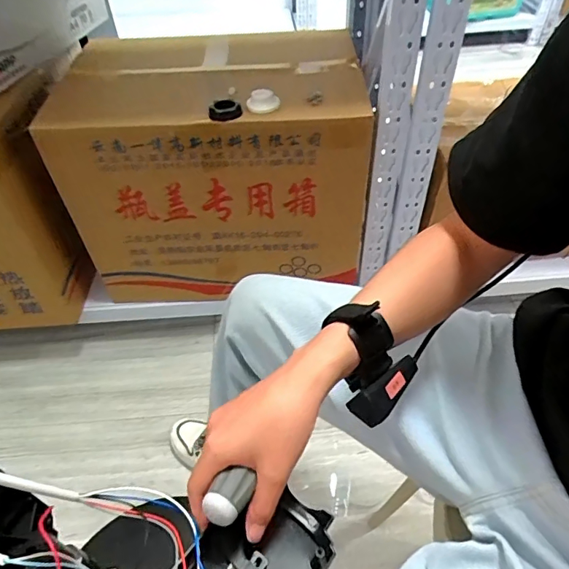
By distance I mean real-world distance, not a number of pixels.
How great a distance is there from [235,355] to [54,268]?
0.594 meters

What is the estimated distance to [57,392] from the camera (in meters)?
1.147

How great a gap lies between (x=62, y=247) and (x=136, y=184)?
245 mm

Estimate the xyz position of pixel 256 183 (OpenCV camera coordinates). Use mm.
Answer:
(-53, -190, 868)

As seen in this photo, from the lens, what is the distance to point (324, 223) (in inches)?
37.12

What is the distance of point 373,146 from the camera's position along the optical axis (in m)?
0.804

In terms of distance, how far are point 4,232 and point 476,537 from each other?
92.9 cm

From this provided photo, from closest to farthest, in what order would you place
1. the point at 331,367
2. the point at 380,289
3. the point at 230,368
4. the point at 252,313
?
the point at 331,367, the point at 380,289, the point at 252,313, the point at 230,368

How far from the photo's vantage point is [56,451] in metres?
1.031

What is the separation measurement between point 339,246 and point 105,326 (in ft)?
2.298

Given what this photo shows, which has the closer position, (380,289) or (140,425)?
(380,289)

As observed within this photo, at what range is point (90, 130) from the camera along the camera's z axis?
0.770 meters

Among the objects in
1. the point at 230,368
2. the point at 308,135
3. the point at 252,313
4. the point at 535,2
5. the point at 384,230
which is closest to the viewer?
the point at 252,313

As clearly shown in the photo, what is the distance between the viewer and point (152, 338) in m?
1.240

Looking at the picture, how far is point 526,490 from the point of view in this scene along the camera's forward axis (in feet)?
1.228

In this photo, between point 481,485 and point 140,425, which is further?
point 140,425

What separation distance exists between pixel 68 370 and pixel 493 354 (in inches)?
41.91

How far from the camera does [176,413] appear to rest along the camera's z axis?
1.077m

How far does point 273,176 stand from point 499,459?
0.600m

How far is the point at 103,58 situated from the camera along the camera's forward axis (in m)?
0.952

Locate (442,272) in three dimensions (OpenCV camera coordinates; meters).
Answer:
(0.139, -0.011, 0.404)

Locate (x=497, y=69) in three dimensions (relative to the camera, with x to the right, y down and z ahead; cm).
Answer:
(94.2, -95.2, 204.0)

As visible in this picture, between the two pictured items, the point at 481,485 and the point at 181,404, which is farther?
the point at 181,404
